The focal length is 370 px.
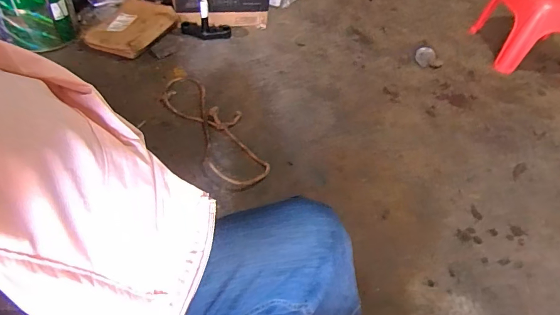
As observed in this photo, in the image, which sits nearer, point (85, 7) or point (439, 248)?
point (439, 248)

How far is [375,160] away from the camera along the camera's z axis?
121.6 centimetres

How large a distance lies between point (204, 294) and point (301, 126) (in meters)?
0.890

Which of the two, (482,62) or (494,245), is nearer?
(494,245)

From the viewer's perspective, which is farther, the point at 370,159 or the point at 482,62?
the point at 482,62

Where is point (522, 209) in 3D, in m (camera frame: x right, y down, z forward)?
(0.733, 0.158, 1.127)

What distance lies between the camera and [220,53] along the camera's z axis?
1.528 metres

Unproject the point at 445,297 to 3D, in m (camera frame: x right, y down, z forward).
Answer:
(0.404, 0.341, 0.910)

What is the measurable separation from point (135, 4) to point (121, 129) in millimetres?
1511

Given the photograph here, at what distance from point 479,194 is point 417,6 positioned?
131.3cm

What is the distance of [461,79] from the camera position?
5.208ft

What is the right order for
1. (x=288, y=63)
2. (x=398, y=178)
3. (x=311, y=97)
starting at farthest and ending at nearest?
(x=288, y=63) → (x=311, y=97) → (x=398, y=178)

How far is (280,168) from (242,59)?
591 mm

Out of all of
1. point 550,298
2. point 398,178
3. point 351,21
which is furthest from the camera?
point 351,21

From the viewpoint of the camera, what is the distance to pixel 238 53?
154.1cm

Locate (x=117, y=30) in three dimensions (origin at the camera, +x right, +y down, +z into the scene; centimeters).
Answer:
(-63.8, -49.8, 146.1)

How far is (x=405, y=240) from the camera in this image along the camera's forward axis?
39.94 inches

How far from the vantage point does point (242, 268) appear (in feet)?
1.448

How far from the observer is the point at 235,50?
1557 millimetres

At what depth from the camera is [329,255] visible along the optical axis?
0.459m

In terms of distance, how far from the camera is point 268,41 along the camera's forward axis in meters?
1.630

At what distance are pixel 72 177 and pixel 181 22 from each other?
1496 millimetres

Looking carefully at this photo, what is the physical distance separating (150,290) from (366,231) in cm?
85.0
